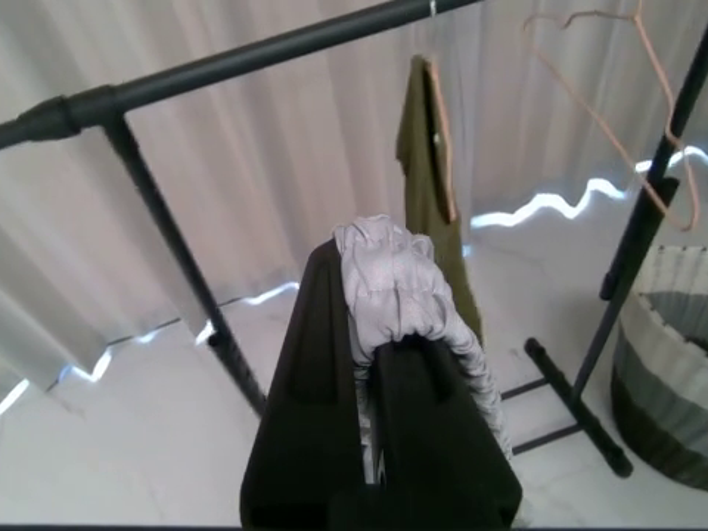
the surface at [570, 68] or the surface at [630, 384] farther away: surface at [570, 68]
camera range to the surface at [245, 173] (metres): 1.32
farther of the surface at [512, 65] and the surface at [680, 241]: surface at [680, 241]
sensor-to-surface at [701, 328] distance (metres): 1.23
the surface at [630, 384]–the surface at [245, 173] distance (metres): 1.08
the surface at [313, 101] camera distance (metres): 1.24
